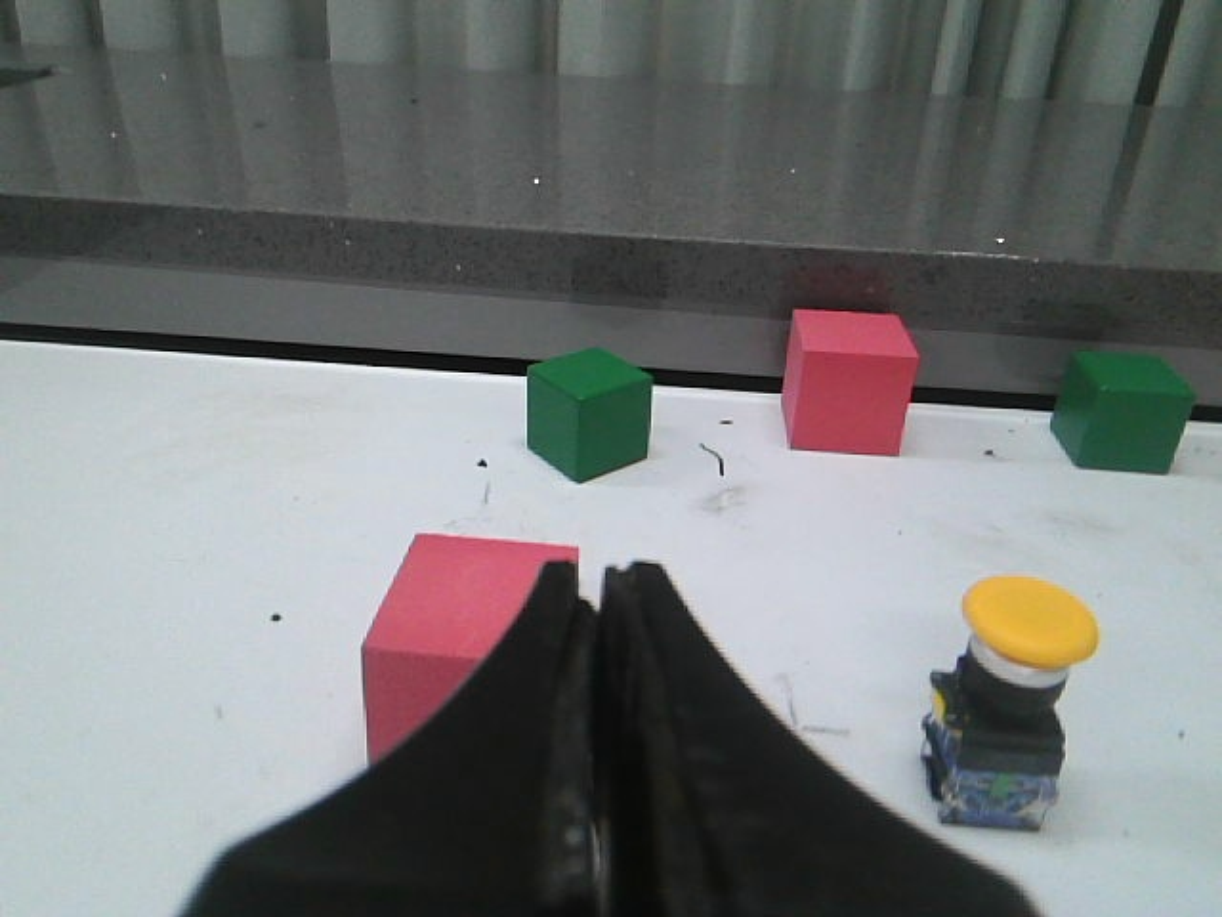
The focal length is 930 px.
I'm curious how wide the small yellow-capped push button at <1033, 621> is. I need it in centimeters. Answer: 3.7 centimeters.
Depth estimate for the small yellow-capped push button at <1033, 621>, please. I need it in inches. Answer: 11.2 inches.
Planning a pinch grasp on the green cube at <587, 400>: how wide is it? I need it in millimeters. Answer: 65 millimeters.
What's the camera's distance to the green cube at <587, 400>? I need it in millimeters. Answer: 466 millimeters.
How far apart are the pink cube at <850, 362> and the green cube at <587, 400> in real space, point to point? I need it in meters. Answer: 0.144 meters.
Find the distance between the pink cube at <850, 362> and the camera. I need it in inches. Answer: 19.6 inches.
